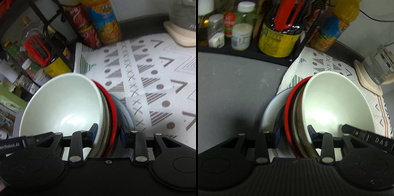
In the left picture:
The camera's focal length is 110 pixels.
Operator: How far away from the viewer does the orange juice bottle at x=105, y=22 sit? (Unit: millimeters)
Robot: 291 mm.
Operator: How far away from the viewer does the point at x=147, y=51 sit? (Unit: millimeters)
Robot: 286 mm.
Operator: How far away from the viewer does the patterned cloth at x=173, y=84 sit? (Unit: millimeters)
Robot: 210 mm.
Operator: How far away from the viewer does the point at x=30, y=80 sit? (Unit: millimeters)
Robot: 383 mm.
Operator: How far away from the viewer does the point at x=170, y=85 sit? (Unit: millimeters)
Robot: 212 mm.
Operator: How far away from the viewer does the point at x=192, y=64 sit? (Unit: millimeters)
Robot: 204 mm.
